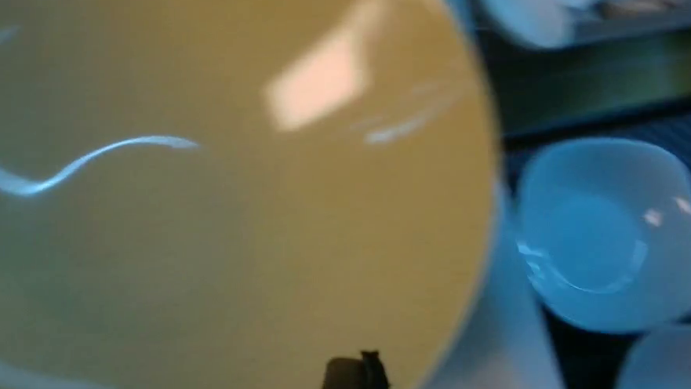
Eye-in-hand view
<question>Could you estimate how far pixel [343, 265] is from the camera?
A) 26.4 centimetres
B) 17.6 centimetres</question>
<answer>A</answer>
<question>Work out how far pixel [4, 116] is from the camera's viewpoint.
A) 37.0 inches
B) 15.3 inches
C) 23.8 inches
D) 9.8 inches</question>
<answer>D</answer>
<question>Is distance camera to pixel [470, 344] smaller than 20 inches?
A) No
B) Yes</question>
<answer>B</answer>
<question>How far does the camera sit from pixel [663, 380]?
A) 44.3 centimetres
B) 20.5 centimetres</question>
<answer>A</answer>
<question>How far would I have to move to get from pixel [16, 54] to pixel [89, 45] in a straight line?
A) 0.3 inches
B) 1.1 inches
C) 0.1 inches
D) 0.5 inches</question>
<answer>B</answer>
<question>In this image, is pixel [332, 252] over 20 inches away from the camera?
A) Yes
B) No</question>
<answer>B</answer>
